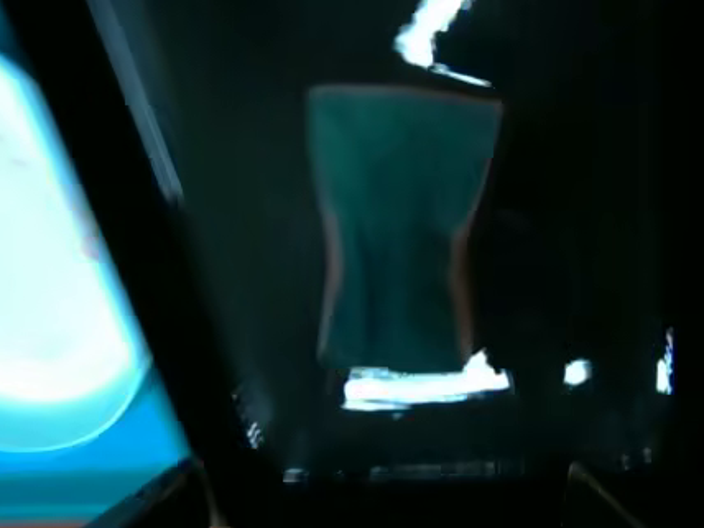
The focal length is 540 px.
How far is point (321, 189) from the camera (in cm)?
18.1
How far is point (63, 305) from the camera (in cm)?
21.9
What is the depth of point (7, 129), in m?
0.188
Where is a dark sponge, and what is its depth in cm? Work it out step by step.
Pixel: (397, 247)
Endpoints: (402, 88), (402, 370)
Span in the image = 370 - 88 = 282 px
True span ~ 10.2 cm
Distance from the camera = focal length * true span / span in the image = 540 * 10.2 / 282 = 19.5 cm
